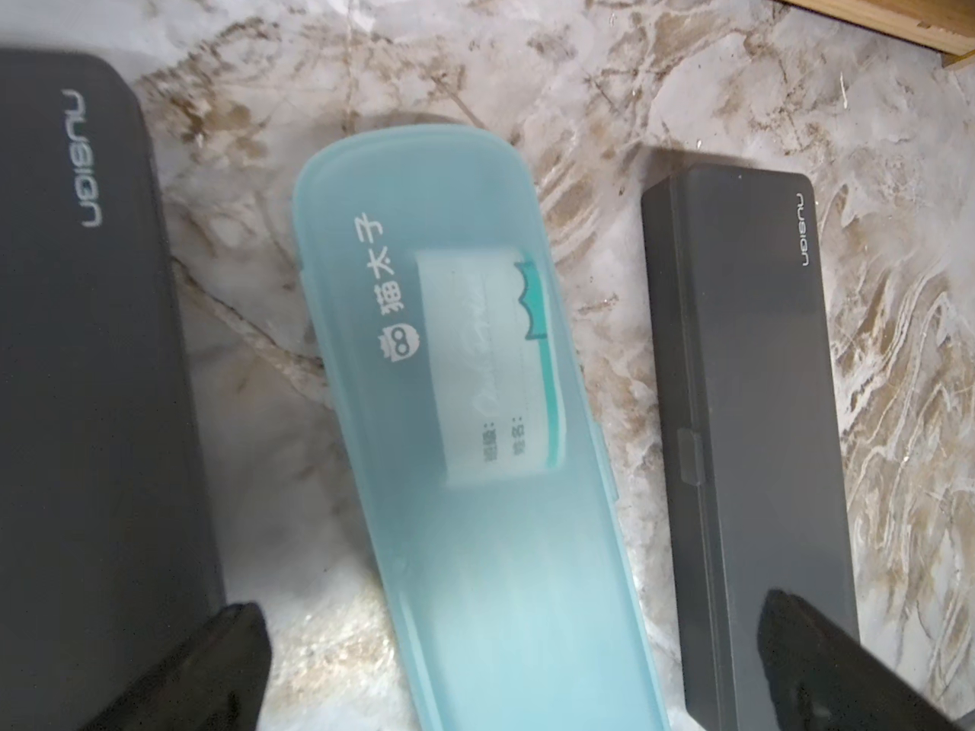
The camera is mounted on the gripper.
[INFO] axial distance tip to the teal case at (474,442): 5.5 cm
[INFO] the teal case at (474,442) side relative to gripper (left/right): Left
